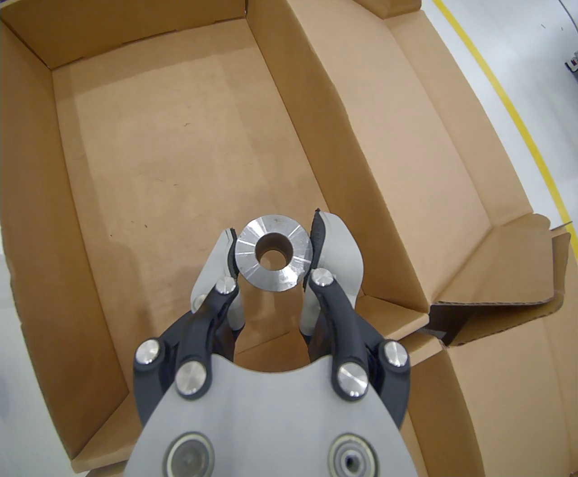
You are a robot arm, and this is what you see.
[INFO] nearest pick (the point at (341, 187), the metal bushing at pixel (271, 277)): The metal bushing at pixel (271, 277).
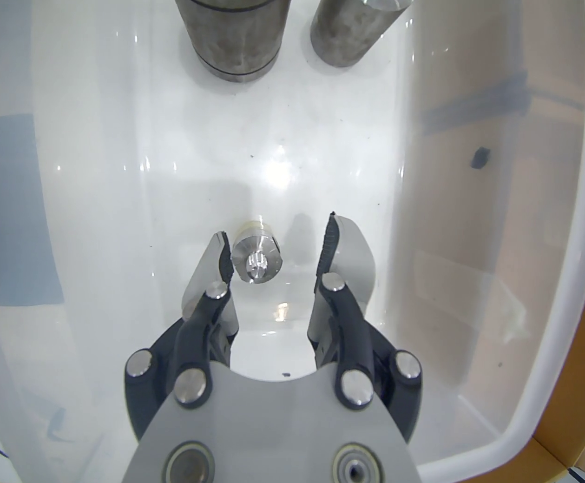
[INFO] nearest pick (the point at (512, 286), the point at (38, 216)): The point at (512, 286).
